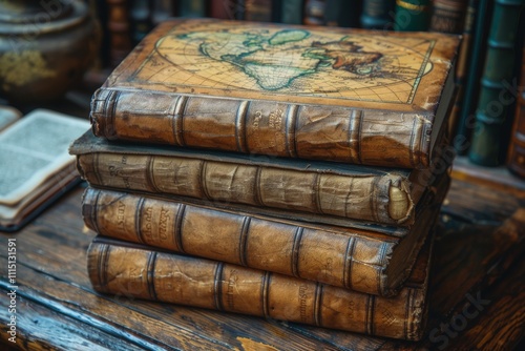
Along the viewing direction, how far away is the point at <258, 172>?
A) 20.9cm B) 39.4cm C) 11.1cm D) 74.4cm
D
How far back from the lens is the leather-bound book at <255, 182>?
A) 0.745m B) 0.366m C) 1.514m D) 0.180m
A
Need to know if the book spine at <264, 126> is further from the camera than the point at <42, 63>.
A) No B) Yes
A
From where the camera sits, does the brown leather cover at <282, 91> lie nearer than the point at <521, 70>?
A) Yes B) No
A
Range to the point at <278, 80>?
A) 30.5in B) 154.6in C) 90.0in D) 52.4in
A
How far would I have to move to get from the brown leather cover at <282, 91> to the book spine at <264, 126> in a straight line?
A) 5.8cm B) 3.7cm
B
